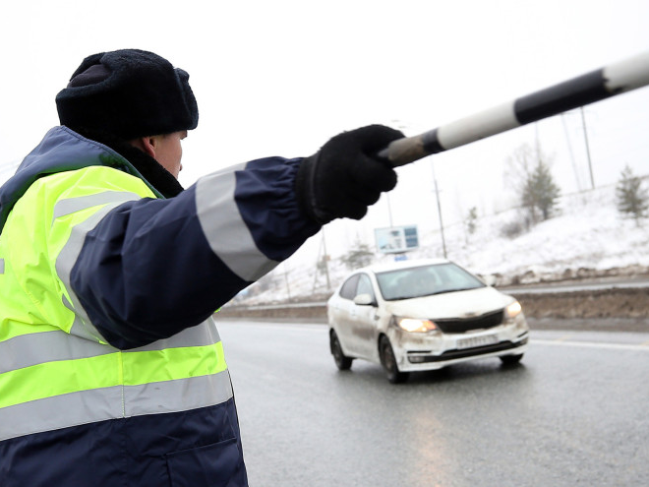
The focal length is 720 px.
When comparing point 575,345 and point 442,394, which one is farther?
point 575,345

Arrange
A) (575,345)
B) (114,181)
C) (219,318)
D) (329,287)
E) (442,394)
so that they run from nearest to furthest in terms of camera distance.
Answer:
1. (114,181)
2. (442,394)
3. (575,345)
4. (219,318)
5. (329,287)

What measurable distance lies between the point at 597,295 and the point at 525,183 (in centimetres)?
5868

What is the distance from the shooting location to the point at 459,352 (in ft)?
28.2

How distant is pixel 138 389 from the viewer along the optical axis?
1561 millimetres

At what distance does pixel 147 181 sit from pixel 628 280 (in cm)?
2692

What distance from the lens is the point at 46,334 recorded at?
1.58 m

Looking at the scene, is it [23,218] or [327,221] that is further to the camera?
[23,218]

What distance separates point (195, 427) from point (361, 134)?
0.78 metres

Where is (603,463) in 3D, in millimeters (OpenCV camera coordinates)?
(1866, 1475, 4707)

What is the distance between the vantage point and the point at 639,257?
4580 cm

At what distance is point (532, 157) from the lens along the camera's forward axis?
72337 mm

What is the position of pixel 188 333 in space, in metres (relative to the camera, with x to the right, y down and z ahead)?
(-0.31, 0.20, 1.66)

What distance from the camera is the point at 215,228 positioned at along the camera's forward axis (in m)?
1.22

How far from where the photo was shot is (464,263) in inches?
2641

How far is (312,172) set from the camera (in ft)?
4.13

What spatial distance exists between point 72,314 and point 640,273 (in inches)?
1215

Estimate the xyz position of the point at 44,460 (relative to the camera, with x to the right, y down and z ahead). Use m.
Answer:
(-0.60, 0.46, 1.57)

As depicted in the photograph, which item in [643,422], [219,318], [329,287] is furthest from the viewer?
[329,287]

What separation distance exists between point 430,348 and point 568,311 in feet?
21.8

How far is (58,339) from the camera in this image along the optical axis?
1.56 meters

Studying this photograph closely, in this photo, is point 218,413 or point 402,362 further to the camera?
point 402,362

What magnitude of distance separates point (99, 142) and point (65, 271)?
50cm
